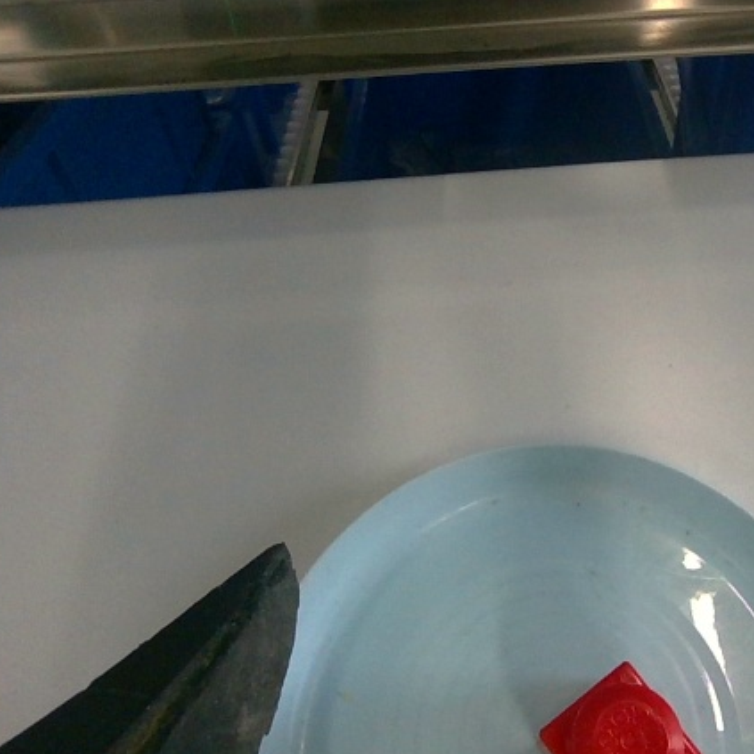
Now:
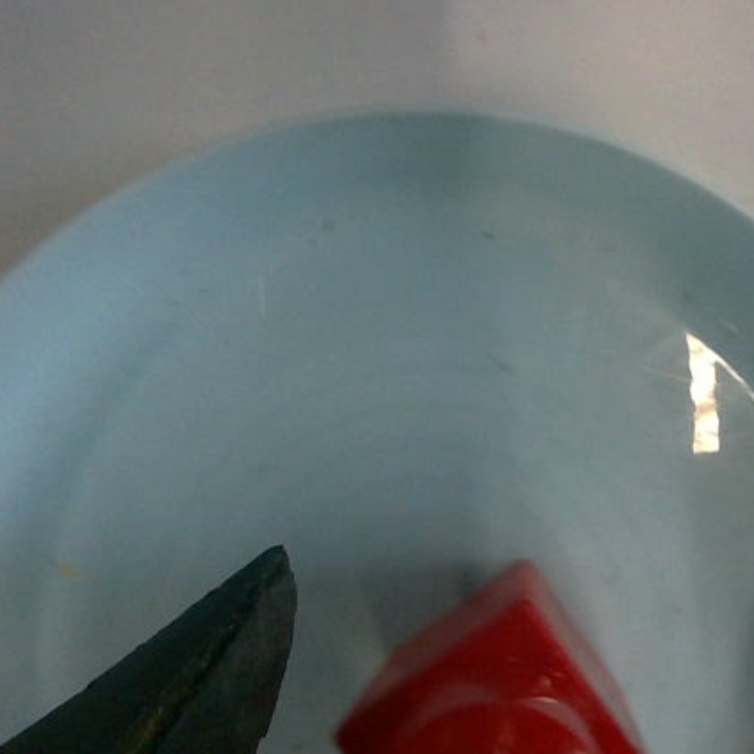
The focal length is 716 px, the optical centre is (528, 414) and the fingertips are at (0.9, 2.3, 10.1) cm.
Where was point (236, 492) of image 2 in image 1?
[447, 647]
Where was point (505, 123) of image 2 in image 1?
[587, 448]
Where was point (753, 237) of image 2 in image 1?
[717, 499]
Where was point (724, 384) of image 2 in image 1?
[712, 578]
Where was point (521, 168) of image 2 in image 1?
[595, 469]
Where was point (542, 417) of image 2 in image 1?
[615, 599]
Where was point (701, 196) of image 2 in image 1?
[689, 481]
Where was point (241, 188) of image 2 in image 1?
[455, 484]
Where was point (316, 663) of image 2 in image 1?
[493, 747]
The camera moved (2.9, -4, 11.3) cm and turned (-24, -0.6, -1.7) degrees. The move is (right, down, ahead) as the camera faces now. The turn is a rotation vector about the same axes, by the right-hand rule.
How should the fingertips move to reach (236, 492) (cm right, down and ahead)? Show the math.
In image 1: (447, 647)
Lens distortion: small
Corrected for the turn = (447, 647) rotated by (24, 0.6, 1.7) degrees = (456, 337)
Disparity in x = 456 - 236 = 220 px
Pixels from centre = 456 - 528 = -72 px
Depth = (focal length · move right - pixels from centre · move ahead) / disparity = (716 · 2.9 - (-72) · 11.3) / 220 = (2076.4 - (-813.6)) / 220 = 2890 / 220 = 13.1 cm
Right of the camera = (x - centre x) · depth / focal length = (236 - 528) · 13.1 / 716 = -5.3 cm
Down from the camera = (y - centre y) · depth / focal length = (492 - 414) · 13.1 / 716 = 1.4 cm
Offset = (right, down, depth) - fingertips = (-5.3, 1.4, 13.1) - (0.9, 2.3, 10.1) = (-6.2, -0.9, 3.0) cm
Between the fingers? no
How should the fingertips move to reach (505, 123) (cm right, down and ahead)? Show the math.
In image 1: (587, 448)
Lens distortion: small
Corrected for the turn = (587, 448) rotated by (24, 0.6, 1.7) degrees = (603, 137)
Disparity in x = 603 - 505 = 98 px
Pixels from centre = 603 - 528 = 75 px
Depth = (focal length · move right - pixels from centre · move ahead) / disparity = (716 · 2.9 - 75 · 11.3) / 98 = (2076.4 - 847.5) / 98 = 1228.9 / 98 = 12.5 cm
Right of the camera = (x - centre x) · depth / focal length = (505 - 528) · 12.5 / 716 = -0.4 cm
Down from the camera = (y - centre y) · depth / focal length = (123 - 414) · 12.5 / 716 = -5.1 cm
Offset = (right, down, depth) - fingertips = (-0.4, -5.1, 12.5) - (0.9, 2.3, 10.1) = (-1.3, -7.4, 2.4) cm
Between the fingers? no
